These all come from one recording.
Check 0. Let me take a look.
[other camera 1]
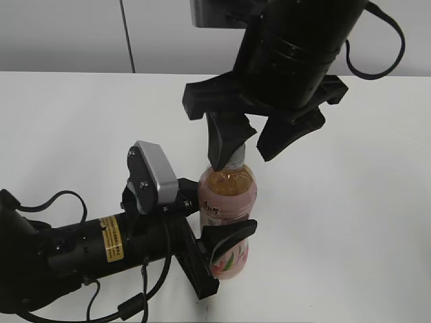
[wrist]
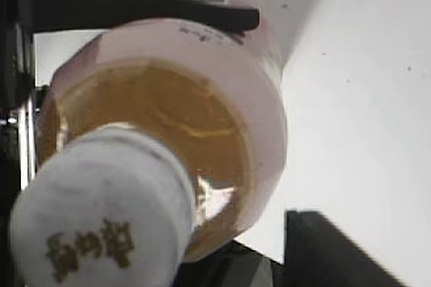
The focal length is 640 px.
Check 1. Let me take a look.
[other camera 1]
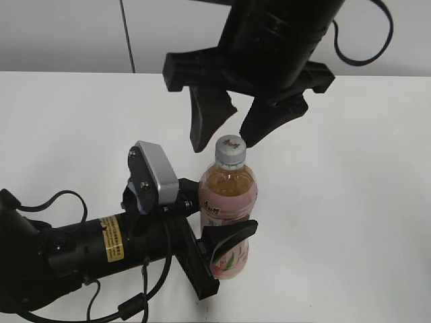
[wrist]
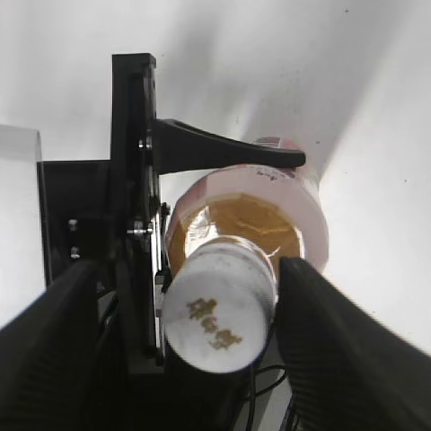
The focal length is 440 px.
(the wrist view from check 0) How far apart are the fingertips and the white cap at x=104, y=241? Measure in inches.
0.8 inches
